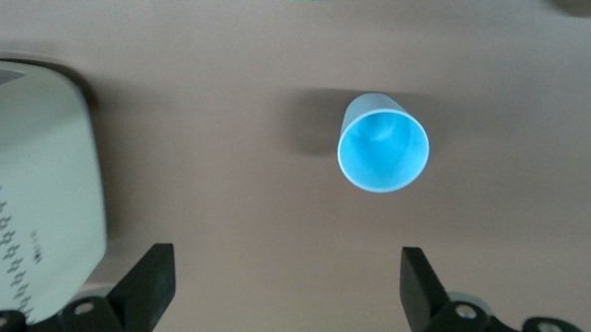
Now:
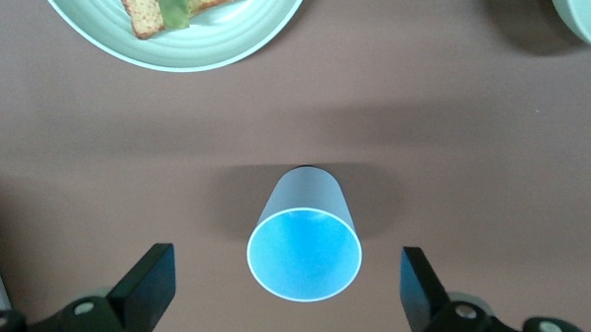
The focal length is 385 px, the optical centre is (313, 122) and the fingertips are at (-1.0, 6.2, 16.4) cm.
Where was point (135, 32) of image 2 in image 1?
out of view
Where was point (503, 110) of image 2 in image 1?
[539, 59]
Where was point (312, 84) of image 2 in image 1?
[391, 22]
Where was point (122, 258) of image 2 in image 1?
[204, 165]
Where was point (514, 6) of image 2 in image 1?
out of view
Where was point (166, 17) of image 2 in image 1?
out of view
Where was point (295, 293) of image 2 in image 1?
[366, 183]
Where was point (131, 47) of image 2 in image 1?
out of view
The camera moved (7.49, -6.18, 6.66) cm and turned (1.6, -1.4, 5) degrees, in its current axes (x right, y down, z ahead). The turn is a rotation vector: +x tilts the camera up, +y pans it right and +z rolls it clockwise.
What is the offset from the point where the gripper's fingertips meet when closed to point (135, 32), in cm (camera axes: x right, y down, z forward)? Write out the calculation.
Same point in image 1: out of view, so can't triangulate
Estimated depth ~ 26.5 cm
Right of the camera ~ -12.4 cm
Down from the camera ~ -6.3 cm
Offset = (right, down, depth) - fingertips = (-12.4, -6.3, 26.5) - (-1.0, 6.2, 16.4) = (-11.4, -12.5, 10.1) cm
Would closing now pinch that exact spot? no
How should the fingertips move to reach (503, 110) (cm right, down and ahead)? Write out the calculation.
Same point in image 1: (539, 59)
Lens distortion: small
Corrected for the turn = (539, 59) rotated by (-1.6, 1.4, -5) degrees = (545, 49)
Disparity in y = 49 - 110 = -61 px
Pixels from centre = 49 - 122 = -73 px
Depth = (focal length * move down - pixels from centre * move ahead) / disparity = (385 * (-6.18) - (-73) * 6.66) / (-61) = (-2379.3 - (-486.18)) / (-61) = -1893.12 / (-61) = 31.0 cm
Right of the camera ~ 15.5 cm
Down from the camera ~ -1.0 cm
Offset = (right, down, depth) - fingertips = (15.5, -1.0, 31.0) - (-1.0, 6.2, 16.4) = (16.5, -7.2, 14.6) cm
Would closing now pinch that exact spot? no
